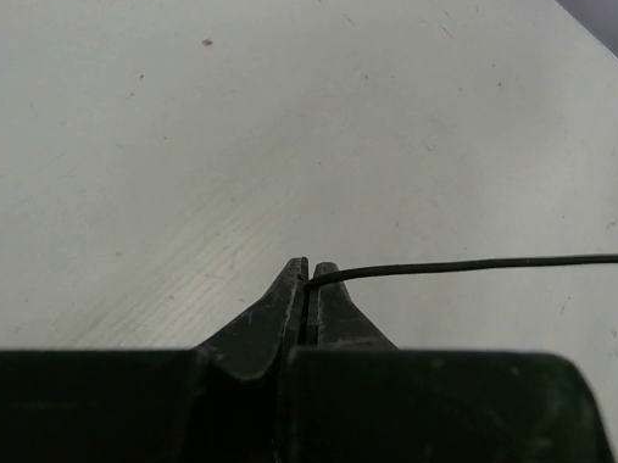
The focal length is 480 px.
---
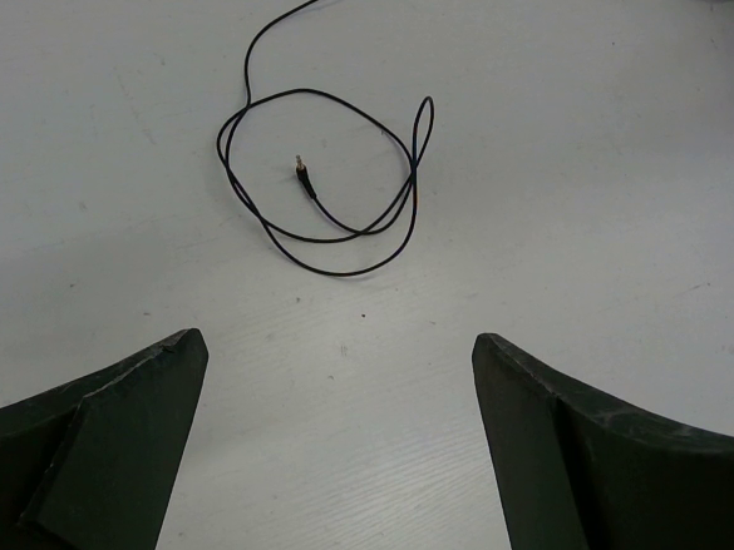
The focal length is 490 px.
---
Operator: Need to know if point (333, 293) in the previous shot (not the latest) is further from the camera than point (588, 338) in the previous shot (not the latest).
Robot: no
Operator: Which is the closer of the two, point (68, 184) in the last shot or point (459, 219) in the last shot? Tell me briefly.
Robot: Looks like point (68, 184) in the last shot.
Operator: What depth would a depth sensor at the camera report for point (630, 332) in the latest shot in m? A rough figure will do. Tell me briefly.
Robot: It's 0.38 metres away.
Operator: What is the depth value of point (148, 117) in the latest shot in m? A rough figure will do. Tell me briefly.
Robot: The depth is 0.34 metres.
